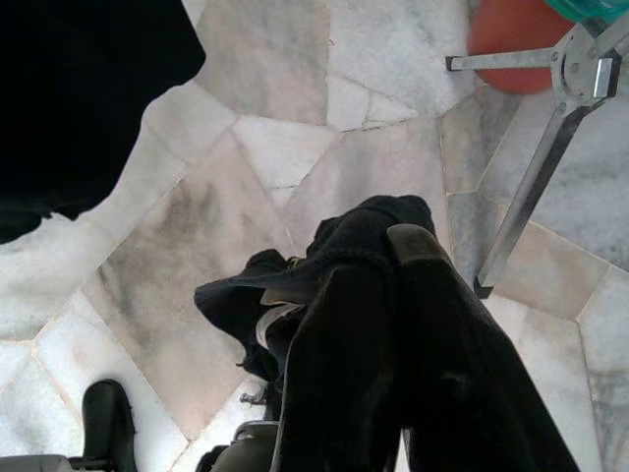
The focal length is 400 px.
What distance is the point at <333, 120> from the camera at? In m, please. roughly 0.710 m
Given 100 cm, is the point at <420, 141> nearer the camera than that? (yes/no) yes
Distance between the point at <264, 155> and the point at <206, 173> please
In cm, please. roughly 10.6 cm
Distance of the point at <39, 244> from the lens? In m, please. roughly 0.680 m
